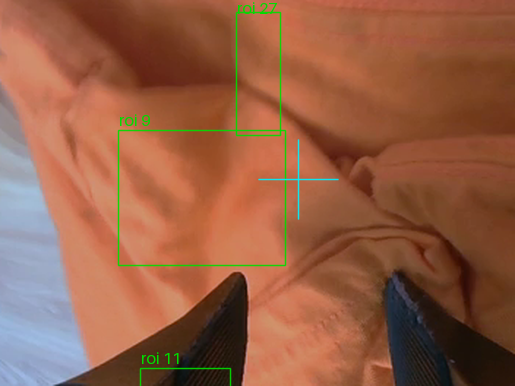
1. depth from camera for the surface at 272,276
0.148m
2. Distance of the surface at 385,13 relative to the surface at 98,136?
0.092m
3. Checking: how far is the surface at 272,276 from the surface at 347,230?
0.027m
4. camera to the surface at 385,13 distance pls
0.112m
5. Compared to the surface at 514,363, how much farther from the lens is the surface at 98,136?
0.087m
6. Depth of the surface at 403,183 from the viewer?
0.118m
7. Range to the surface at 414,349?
0.103m
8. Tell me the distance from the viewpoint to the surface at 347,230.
0.131m
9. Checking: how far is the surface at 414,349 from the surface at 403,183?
0.035m
